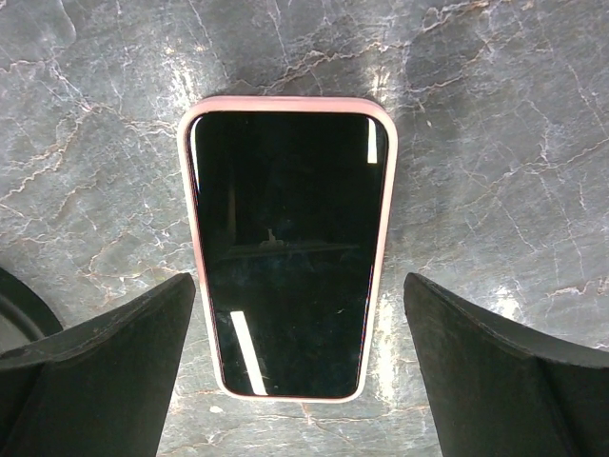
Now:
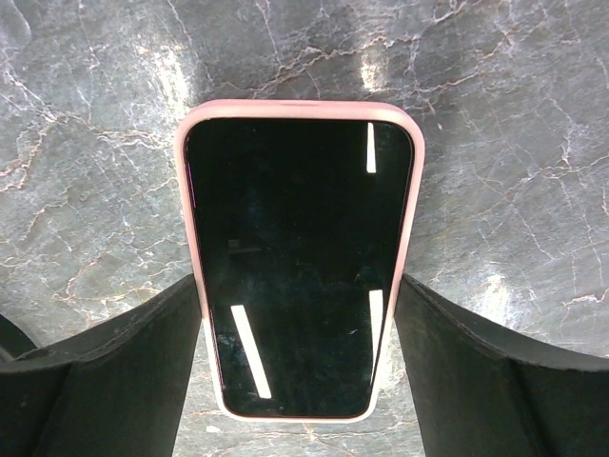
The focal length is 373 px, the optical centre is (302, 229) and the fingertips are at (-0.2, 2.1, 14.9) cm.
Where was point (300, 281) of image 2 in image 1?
[290, 262]
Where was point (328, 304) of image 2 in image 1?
[316, 283]
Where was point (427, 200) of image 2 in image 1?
[418, 191]
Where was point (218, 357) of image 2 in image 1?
[217, 335]
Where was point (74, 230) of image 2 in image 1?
[100, 210]
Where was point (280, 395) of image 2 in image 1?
[274, 374]
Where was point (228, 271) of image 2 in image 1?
[226, 253]
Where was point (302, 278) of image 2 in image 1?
[291, 259]
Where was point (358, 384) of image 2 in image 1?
[347, 363]
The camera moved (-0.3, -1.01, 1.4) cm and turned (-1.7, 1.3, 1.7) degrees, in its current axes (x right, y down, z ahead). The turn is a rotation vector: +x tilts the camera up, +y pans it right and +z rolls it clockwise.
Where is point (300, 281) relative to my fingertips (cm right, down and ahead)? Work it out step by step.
Match in image 1: (290, 262)
Lens distortion: small
Corrected for the turn = (290, 262) rotated by (1.7, -1.3, -1.7) degrees = (282, 251)
Shift in y = 251 - 281 = -30 px
Pixels from centre = 251 - 229 = 22 px
Depth = (focal length × move down - pixels from centre × move ahead) / shift = (373 × (-1.01) - 22 × 1.4) / (-30) = (-376.73 - 30.8) / (-30) = -407.53 / (-30) = 13.6 cm
Right of the camera = (x - centre x) × depth / focal length = (300 - 302) × 13.6 / 373 = -0.1 cm
Down from the camera = (y - centre y) × depth / focal length = (281 - 229) × 13.6 / 373 = 1.9 cm
From the fingertips = (right, down, depth) - fingertips = (-0.1, 1.9, 13.6) - (-0.2, 2.1, 14.9) = (0.1, -0.2, -1.3) cm
Would closing now pinch that exact spot? maybe
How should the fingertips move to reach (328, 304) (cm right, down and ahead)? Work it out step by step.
Match in image 1: (316, 283)
Lens distortion: small
Corrected for the turn = (316, 283) rotated by (1.7, -1.3, -1.7) degrees = (309, 271)
Shift in y = 271 - 304 = -33 px
Pixels from centre = 271 - 229 = 42 px
Depth = (focal length × move down - pixels from centre × move ahead) / shift = (373 × (-1.01) - 42 × 1.4) / (-33) = (-376.73 - 58.8) / (-33) = -435.53 / (-33) = 13.2 cm
Right of the camera = (x - centre x) × depth / focal length = (328 - 302) × 13.2 / 373 = 0.9 cm
Down from the camera = (y - centre y) × depth / focal length = (304 - 229) × 13.2 / 373 = 2.7 cm
From the fingertips = (right, down, depth) - fingertips = (0.9, 2.7, 13.2) - (-0.2, 2.1, 14.9) = (1.1, 0.6, -1.7) cm
Would closing now pinch that exact spot? yes
